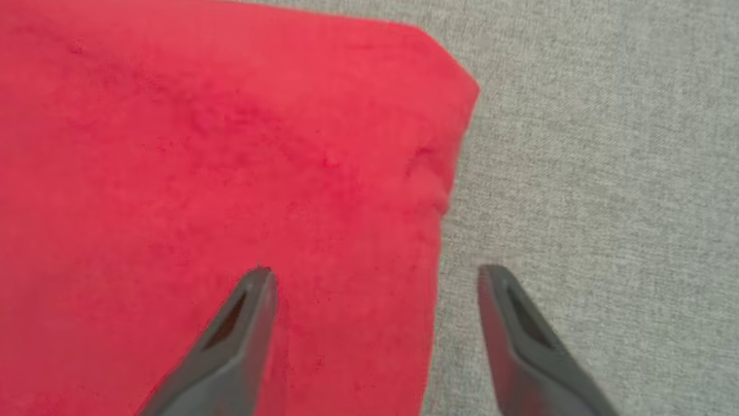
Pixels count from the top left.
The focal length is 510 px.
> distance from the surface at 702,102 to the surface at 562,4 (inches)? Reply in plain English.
Straight-line distance, the surface at 702,102 to the surface at 562,4: 2.3 in.
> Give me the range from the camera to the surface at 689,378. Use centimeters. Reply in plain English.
The distance between the lens and the surface at 689,378 is 15.6 cm.
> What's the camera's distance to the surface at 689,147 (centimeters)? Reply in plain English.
In this image, the depth of the surface at 689,147 is roughly 17.4 cm.
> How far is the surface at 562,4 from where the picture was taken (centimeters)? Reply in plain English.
From the viewpoint of this photo, the surface at 562,4 is 18.8 cm away.
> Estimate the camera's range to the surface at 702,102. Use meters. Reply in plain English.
The depth of the surface at 702,102 is 0.179 m.
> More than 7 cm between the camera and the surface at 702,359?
Yep
